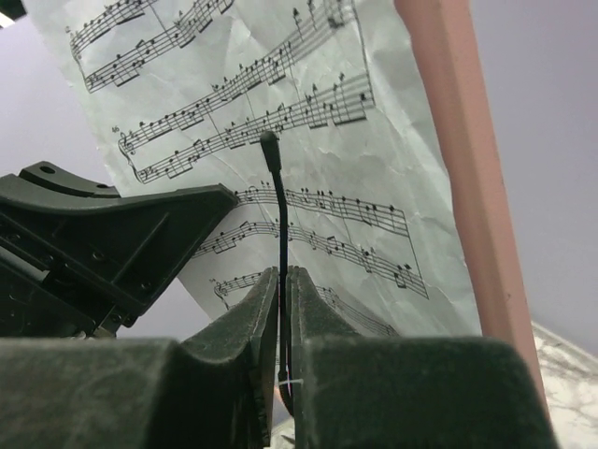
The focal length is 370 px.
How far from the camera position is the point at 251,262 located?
8.35 inches

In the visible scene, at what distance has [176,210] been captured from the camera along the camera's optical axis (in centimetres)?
19.7

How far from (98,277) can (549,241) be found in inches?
25.83

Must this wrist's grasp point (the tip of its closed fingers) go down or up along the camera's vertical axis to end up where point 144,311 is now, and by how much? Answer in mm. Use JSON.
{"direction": "down", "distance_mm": 27}

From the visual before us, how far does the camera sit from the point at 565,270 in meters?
0.598

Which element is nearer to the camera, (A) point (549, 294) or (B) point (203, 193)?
(B) point (203, 193)

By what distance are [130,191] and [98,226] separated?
0.082 ft

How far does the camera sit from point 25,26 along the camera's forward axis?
0.587m

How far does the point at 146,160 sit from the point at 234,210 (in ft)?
0.174

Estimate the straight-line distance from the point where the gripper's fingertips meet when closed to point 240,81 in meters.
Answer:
0.086

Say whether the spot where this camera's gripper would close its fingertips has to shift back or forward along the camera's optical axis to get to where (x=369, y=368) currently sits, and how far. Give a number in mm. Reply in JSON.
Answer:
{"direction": "back", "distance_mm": 117}

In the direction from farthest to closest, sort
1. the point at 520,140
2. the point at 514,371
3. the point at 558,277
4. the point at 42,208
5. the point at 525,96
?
the point at 558,277 → the point at 520,140 → the point at 525,96 → the point at 42,208 → the point at 514,371

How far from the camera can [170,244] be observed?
203mm

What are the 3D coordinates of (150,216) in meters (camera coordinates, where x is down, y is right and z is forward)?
(-0.006, -0.081, 0.196)

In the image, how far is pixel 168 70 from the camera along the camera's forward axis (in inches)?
6.74

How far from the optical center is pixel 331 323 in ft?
0.289

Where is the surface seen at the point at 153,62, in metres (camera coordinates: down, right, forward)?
(-0.077, -0.069, 0.170)

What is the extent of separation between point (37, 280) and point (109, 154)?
7.3cm

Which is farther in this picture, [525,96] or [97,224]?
[525,96]

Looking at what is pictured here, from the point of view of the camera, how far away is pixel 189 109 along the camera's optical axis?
17.9cm

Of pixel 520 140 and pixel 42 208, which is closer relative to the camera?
pixel 42 208

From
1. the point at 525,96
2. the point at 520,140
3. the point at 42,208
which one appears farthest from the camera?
the point at 520,140

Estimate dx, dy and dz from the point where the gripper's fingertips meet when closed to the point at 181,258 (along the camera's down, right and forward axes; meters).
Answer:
(-0.002, -0.062, 0.056)

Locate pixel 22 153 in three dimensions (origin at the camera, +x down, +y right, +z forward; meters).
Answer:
(-0.128, -0.488, 0.632)

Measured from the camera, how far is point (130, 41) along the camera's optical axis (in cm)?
16.5

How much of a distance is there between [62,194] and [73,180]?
0.023 meters

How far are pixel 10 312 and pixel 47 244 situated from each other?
0.163 feet
